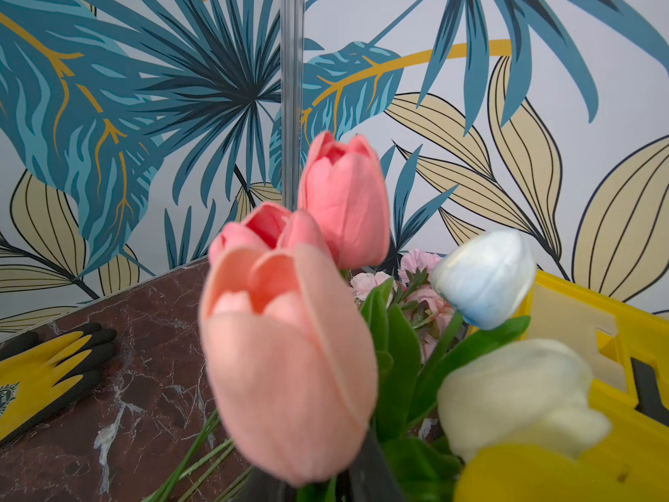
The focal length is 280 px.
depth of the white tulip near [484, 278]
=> The camera is 11.8 cm from the white tulip near [484, 278].
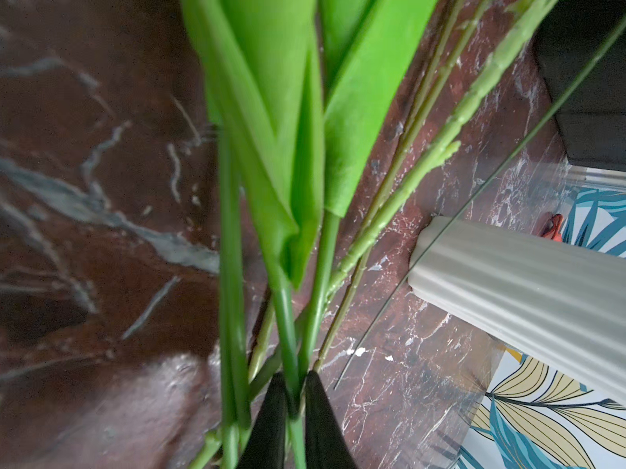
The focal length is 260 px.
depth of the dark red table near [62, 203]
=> The camera is 5.6 cm from the dark red table near [62, 203].
